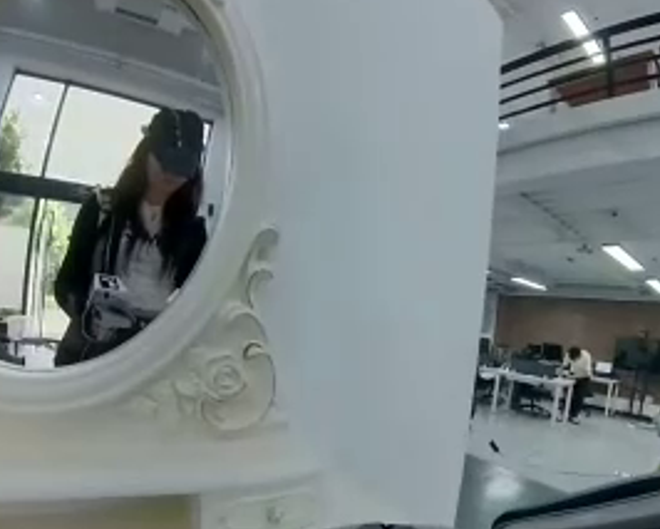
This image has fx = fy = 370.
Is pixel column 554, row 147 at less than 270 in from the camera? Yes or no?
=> Yes
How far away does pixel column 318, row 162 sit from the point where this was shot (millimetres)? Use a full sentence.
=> The camera is separated from pixel column 318, row 162 by 643 mm.
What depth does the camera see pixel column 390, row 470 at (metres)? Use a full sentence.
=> Looking through the camera, pixel column 390, row 470 is about 0.708 m away.
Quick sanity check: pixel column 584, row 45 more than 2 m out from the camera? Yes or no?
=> Yes
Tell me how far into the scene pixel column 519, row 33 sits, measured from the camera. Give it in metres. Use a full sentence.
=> The range from the camera to pixel column 519, row 33 is 4.586 m.
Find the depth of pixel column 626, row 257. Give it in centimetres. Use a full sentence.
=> In this image, the depth of pixel column 626, row 257 is roughly 389.6 cm.
